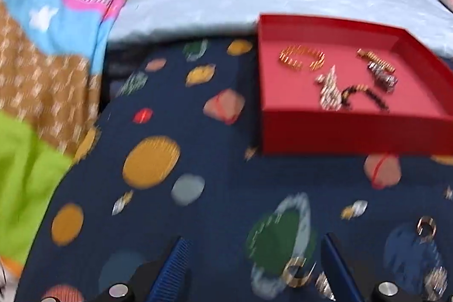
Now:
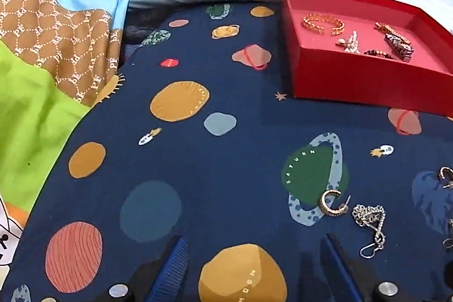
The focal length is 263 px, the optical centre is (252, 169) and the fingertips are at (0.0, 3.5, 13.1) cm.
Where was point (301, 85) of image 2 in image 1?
[269, 144]
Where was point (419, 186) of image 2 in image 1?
[393, 244]
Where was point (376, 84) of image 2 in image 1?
[350, 136]
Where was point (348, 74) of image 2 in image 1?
[320, 129]
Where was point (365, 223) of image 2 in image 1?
[326, 296]
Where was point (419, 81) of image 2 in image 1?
[398, 128]
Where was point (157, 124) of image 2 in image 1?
[129, 187]
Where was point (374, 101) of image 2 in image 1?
[349, 151]
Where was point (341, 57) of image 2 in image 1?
[310, 115]
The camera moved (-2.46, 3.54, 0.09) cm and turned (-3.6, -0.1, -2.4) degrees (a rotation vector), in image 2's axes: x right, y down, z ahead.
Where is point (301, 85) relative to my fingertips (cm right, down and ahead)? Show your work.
Same point in image 1: (269, 144)
Lens distortion: too large to triangulate
Estimated depth: about 20.4 cm
Right of the camera: about 4.0 cm
Down from the camera: about -6.8 cm
From the fingertips = (right, down, depth) - fingertips = (4.0, -6.8, 20.4) - (0.0, 3.5, 13.1) = (4.0, -10.3, 7.3) cm
Between the fingers? no
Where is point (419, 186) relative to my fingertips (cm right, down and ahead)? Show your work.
Same point in image 1: (393, 244)
Lens distortion: too large to triangulate
Estimated depth: about 16.6 cm
Right of the camera: about 12.5 cm
Down from the camera: about 1.3 cm
From the fingertips = (right, down, depth) - fingertips = (12.5, 1.3, 16.6) - (0.0, 3.5, 13.1) = (12.5, -2.2, 3.5) cm
Between the fingers? no
